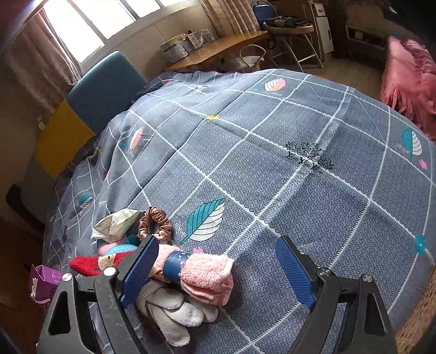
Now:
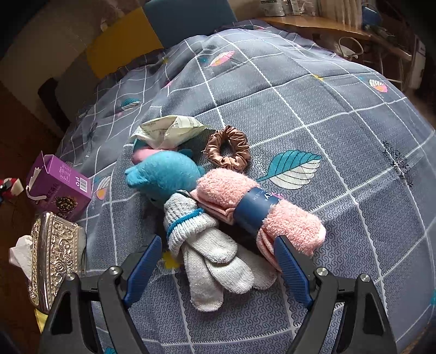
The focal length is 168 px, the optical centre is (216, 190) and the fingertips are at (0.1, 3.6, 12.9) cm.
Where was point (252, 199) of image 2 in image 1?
[170, 261]
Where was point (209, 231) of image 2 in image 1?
[159, 290]
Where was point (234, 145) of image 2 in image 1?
[157, 221]
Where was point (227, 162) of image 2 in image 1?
[155, 237]
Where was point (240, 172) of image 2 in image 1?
[164, 243]
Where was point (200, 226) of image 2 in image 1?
[152, 289]
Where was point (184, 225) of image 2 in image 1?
[142, 290]
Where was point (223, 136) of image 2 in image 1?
[149, 217]
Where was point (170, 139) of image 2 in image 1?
[115, 234]
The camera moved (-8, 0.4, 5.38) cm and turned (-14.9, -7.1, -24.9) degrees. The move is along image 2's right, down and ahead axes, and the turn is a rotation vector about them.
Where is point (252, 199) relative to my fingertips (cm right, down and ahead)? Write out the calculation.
In image 1: (170, 261)
Lens distortion: too large to triangulate
Depth by eye ~ 13.7 cm
Right of the camera = (x - centre x) * depth / focal length = (252 - 216) * 13.7 / 168 = 2.9 cm
Down from the camera = (y - centre y) * depth / focal length = (199 - 190) * 13.7 / 168 = 0.7 cm
From the fingertips = (right, down, depth) - fingertips = (2.9, 0.7, 13.7) - (0.1, 3.6, 12.9) = (2.8, -2.9, 0.8) cm
Would the fingertips close on that exact spot? no
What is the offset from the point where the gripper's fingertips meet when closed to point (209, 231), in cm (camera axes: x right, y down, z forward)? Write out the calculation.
In image 1: (159, 290)
Lens distortion: too large to triangulate
Depth by eye ~ 14.5 cm
Right of the camera = (x - centre x) * depth / focal length = (209 - 216) * 14.5 / 168 = -0.6 cm
Down from the camera = (y - centre y) * depth / focal length = (231 - 190) * 14.5 / 168 = 3.5 cm
From the fingertips = (right, down, depth) - fingertips = (-0.6, 3.5, 14.5) - (0.1, 3.6, 12.9) = (-0.7, -0.1, 1.6) cm
Would the fingertips close on that exact spot? no
